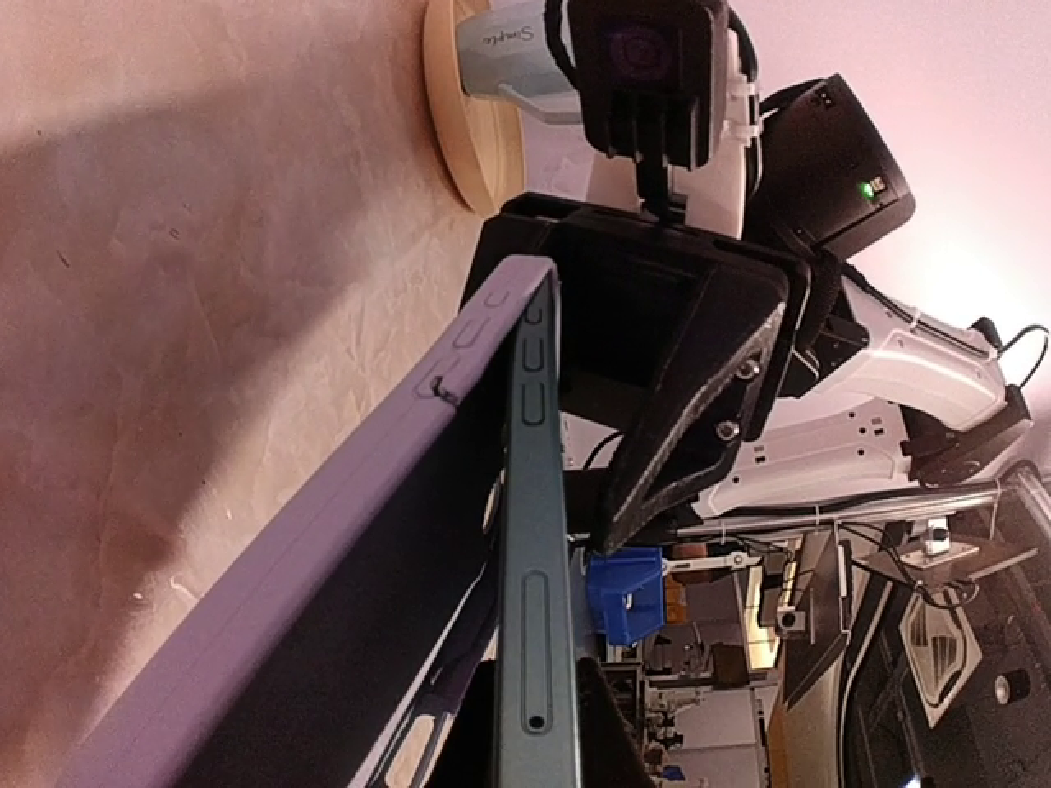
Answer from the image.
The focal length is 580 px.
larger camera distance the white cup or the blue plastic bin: The blue plastic bin.
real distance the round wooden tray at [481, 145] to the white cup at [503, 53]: 9 cm.
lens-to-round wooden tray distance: 43 cm.
